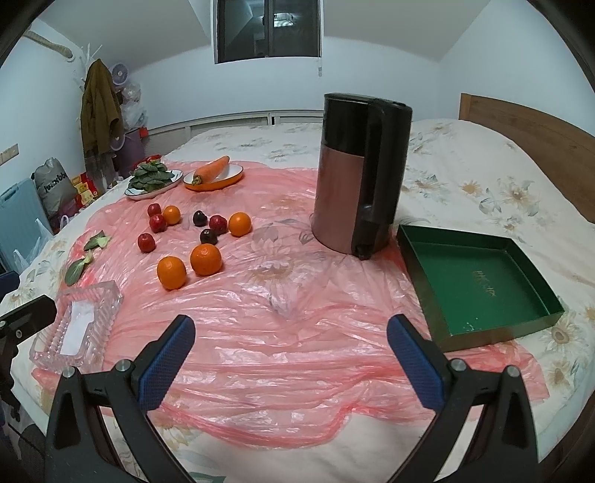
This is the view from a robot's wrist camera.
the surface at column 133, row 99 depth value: 1.47 metres
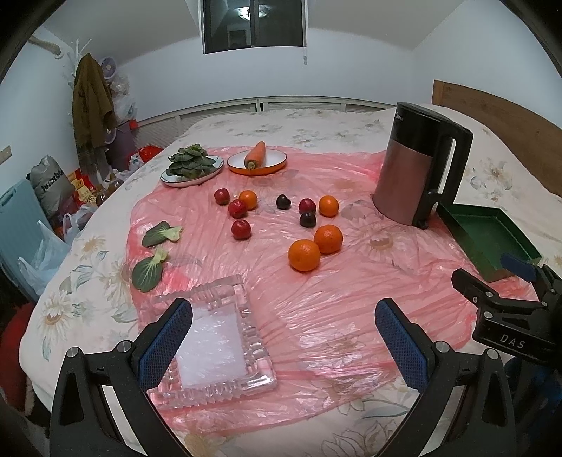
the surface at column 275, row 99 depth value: 1.73 metres
